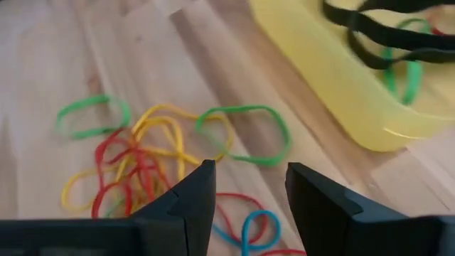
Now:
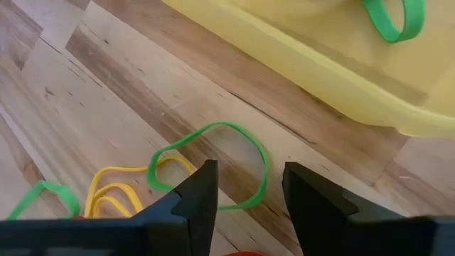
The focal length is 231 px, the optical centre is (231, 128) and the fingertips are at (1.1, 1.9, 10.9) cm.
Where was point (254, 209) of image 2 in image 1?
[265, 169]
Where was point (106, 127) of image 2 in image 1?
[176, 80]
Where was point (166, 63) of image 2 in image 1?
[240, 58]
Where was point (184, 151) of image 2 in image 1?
[230, 117]
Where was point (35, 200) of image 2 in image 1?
[88, 107]
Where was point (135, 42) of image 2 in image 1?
[223, 35]
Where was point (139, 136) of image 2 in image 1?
[200, 95]
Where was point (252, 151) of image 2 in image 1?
[278, 134]
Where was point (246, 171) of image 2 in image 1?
[269, 144]
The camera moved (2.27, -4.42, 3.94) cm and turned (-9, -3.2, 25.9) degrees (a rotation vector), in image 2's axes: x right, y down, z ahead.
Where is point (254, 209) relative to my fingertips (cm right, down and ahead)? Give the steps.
Match in image 1: (265, 169)
Lens distortion: small
Without the rotation = (265, 169) rotated by (9, 3.2, -25.9) degrees = (284, 112)
Shift in y = 112 - 209 = -97 px
Pixels from centre = 112 - 128 = -16 px
Depth = (focal length * move down - pixels from centre * move ahead) / shift = (231 * (-4.42) - (-16) * 3.94) / (-97) = (-1021.02 - (-63.04)) / (-97) = -957.98 / (-97) = 9.9 cm
Right of the camera = (x - centre x) * depth / focal length = (254 - 231) * 9.9 / 231 = 1.0 cm
Down from the camera = (y - centre y) * depth / focal length = (209 - 128) * 9.9 / 231 = 3.5 cm
From the fingertips = (right, down, depth) - fingertips = (1.0, 3.5, 9.9) - (1.1, 1.9, 10.9) = (-0.1, 1.6, -1.0) cm
Between the fingers? maybe
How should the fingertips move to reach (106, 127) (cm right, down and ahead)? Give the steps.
Match in image 1: (176, 80)
Lens distortion: small
Without the rotation = (176, 80) rotated by (9, 3.2, -25.9) degrees = (163, 70)
Shift in x = 163 - 106 = 57 px
Pixels from centre = 163 - 231 = -68 px
Depth = (focal length * move right - pixels from centre * move ahead) / shift = (231 * 2.27 - (-68) * 3.94) / 57 = (524.37 - (-267.92)) / 57 = 792.29 / 57 = 13.9 cm
Right of the camera = (x - centre x) * depth / focal length = (106 - 231) * 13.9 / 231 = -7.5 cm
Down from the camera = (y - centre y) * depth / focal length = (127 - 128) * 13.9 / 231 = -0.1 cm
From the fingertips = (right, down, depth) - fingertips = (-7.5, -0.1, 13.9) - (1.1, 1.9, 10.9) = (-8.6, -2.0, 3.0) cm
Between the fingers? no
